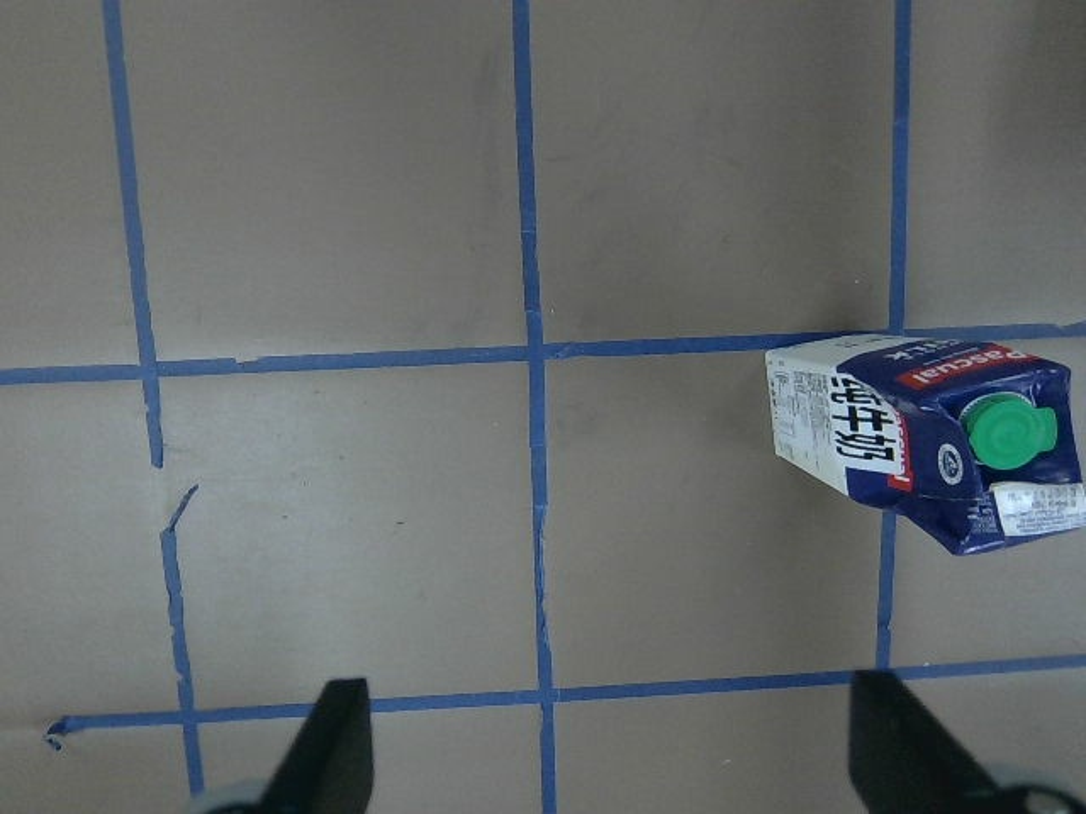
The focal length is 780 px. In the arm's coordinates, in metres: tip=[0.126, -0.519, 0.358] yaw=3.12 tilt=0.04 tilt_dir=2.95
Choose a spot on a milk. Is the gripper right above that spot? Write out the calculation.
Milk: at (925, 445)
Going straight down, the gripper lands at: (546, 441)
Gap right in the image ~ 0.168 m
Gap up in the image ~ 0.019 m
Image right, in the arm's axes = (cos(yaw), sin(yaw)) = (cos(3.12), sin(3.12)) = (-1.000, 0.022)
Image up, in the arm's axes = (-sin(yaw), cos(yaw)) = (-0.022, -1.000)
Move = gap right * image right + gap up * image up = 0.168 * (-1.000, 0.022) + 0.019 * (-0.022, -1.000) = (-0.168, -0.015) m
Target = tip + move = (0.126, -0.519) + (-0.168, -0.015) = (-0.042, -0.534) m
Distance to move = sqrt((-0.168)**2 + (-0.015)**2) = 0.169 m
Lined up (within 0.02 m)? 0.169 >= 0.02, so no
